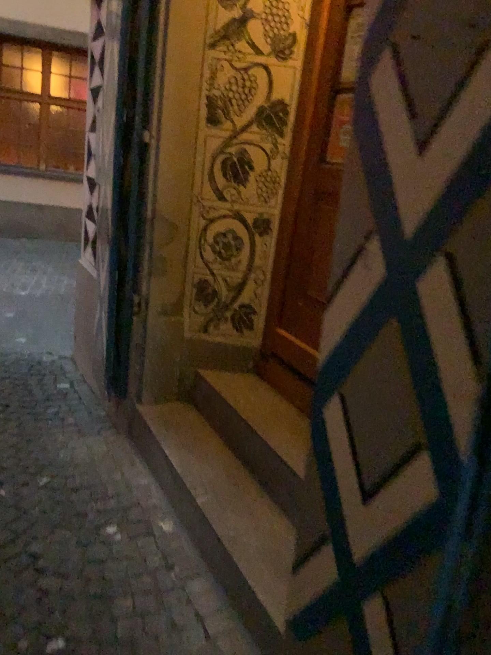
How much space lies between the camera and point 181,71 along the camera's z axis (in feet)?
7.74

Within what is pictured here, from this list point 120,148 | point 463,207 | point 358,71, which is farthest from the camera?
point 120,148

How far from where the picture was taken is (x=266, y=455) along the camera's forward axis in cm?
211

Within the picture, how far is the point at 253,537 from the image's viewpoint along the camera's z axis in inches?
71.4

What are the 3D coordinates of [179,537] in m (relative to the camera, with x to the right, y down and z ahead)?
(-0.24, 0.81, 2.02)

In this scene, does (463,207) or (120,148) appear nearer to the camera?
(463,207)

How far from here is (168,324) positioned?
270 cm

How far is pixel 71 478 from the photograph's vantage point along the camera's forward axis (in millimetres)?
2377

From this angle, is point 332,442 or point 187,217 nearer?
point 332,442

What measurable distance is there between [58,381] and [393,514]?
9.64 feet

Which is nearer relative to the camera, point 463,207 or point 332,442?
point 463,207

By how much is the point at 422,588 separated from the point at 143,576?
3.97 feet

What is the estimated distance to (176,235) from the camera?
8.46ft

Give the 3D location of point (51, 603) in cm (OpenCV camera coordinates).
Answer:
(-60, 89, 170)

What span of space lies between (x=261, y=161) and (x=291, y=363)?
926 mm

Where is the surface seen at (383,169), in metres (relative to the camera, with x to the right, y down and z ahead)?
(0.23, -0.25, 0.89)

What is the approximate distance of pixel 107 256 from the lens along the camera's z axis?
263 cm

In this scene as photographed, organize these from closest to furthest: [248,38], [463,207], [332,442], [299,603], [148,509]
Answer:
[463,207] < [332,442] < [299,603] < [148,509] < [248,38]

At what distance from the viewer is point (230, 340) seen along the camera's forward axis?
2.69 metres

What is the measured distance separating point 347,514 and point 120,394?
1836mm

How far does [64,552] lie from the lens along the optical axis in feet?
6.33

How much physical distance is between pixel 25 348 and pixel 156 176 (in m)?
2.24

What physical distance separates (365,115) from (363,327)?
14.2 inches
